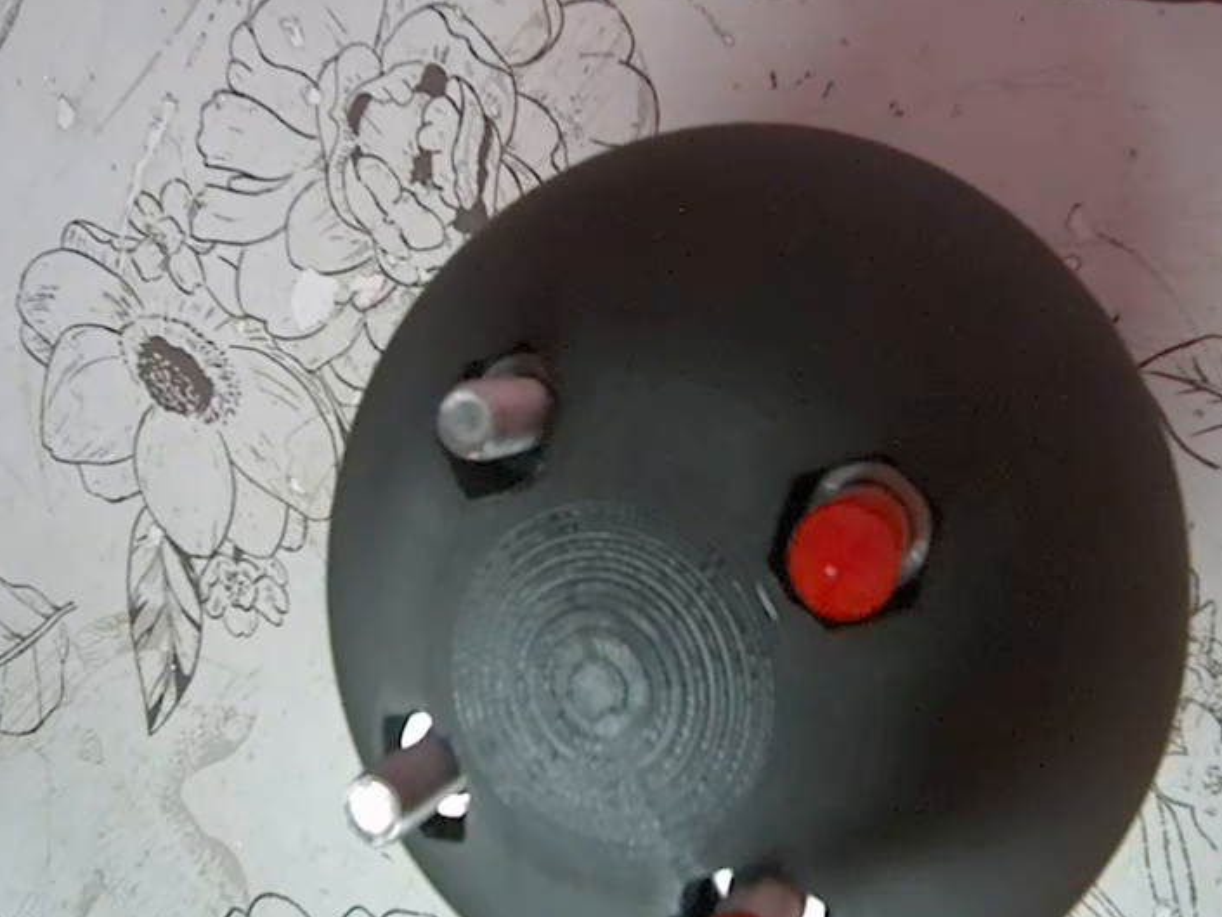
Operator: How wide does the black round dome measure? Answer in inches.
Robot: 3.9
